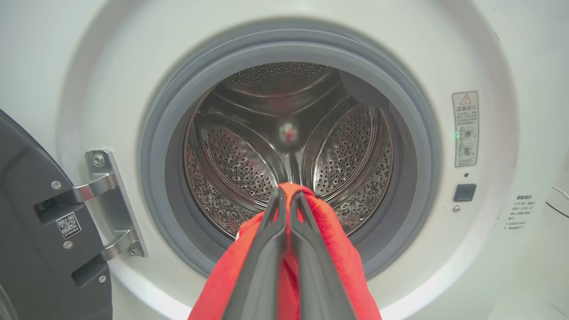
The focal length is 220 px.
In terms of depth, which comes first from the camera: the surface at (x=366, y=61) or the surface at (x=162, y=280)?

surface at (x=366, y=61)

camera-to-surface at (x=102, y=172) minus camera-to-surface at (x=456, y=53) in cm? Number only.

2.8

Identify whichever of the surface at (x=398, y=212) and the surface at (x=484, y=66) lies farther from the camera.

surface at (x=398, y=212)

